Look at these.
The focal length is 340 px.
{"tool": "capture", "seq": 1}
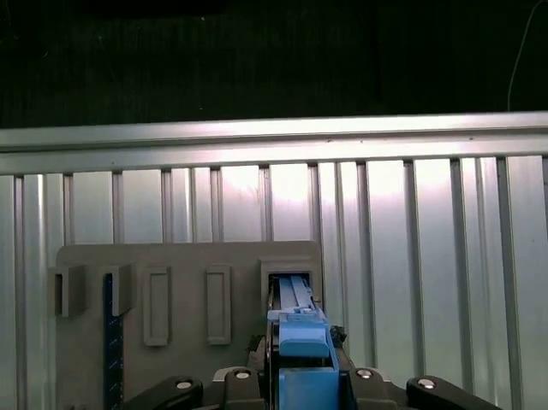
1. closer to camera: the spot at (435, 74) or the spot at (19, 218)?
the spot at (19, 218)
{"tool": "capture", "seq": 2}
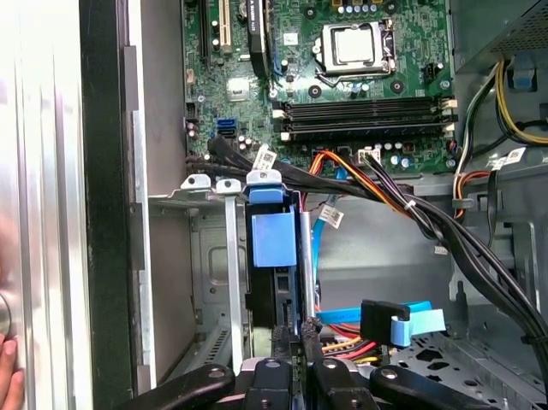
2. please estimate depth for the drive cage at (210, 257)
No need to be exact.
around 32 centimetres
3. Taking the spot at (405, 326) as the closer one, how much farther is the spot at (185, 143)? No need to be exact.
around 20 centimetres
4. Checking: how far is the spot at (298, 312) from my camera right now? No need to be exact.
around 17 centimetres
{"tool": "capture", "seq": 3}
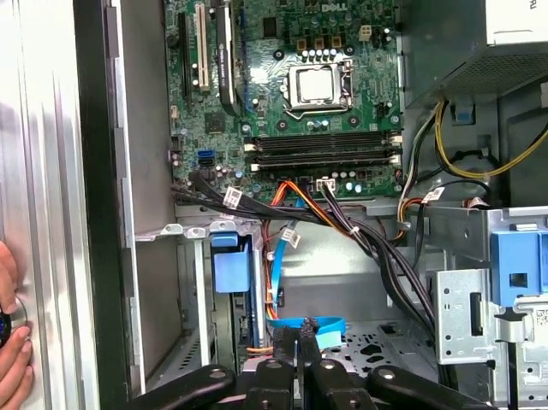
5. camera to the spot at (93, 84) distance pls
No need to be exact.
around 20 centimetres
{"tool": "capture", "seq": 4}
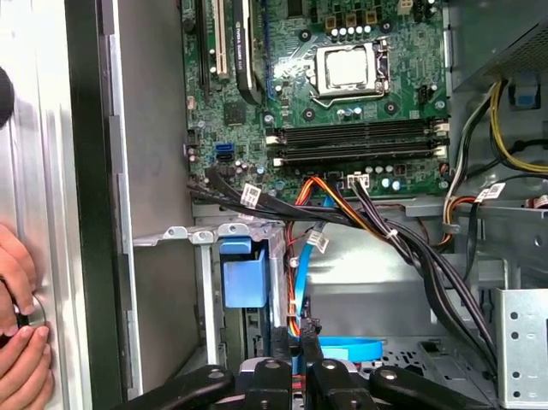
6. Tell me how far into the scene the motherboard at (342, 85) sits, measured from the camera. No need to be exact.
around 31 centimetres
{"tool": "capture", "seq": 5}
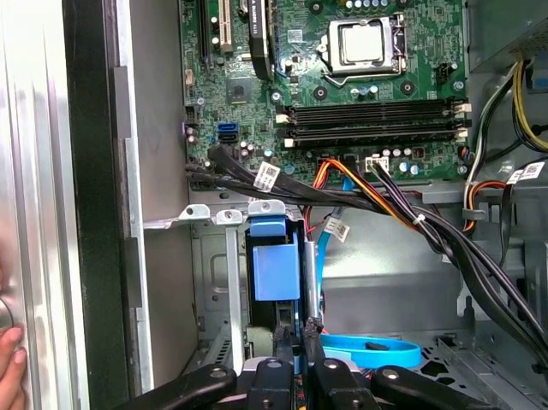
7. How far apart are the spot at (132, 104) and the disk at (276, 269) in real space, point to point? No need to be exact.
around 10 centimetres
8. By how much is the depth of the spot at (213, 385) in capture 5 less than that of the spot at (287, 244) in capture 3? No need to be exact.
28 centimetres
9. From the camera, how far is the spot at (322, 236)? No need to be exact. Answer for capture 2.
around 32 centimetres
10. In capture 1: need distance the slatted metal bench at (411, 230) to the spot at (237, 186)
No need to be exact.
around 15 centimetres
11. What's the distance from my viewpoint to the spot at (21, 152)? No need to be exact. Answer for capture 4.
around 38 centimetres
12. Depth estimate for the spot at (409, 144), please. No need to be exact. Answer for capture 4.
around 30 centimetres
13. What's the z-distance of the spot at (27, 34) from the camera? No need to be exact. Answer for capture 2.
around 34 centimetres
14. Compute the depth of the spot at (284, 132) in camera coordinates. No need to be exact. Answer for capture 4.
around 31 centimetres
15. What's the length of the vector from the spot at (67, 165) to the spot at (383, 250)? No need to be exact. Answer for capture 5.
around 31 centimetres
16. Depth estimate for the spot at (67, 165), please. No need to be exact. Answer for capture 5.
around 32 centimetres
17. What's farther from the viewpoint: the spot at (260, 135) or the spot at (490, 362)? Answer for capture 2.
the spot at (260, 135)
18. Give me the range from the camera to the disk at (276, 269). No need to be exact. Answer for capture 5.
around 16 centimetres
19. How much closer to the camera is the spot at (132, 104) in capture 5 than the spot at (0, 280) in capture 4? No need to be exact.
20 centimetres
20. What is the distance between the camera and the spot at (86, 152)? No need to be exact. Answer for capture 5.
around 14 centimetres
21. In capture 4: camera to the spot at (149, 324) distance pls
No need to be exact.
around 24 centimetres
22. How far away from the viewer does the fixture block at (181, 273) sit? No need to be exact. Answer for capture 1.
around 26 centimetres
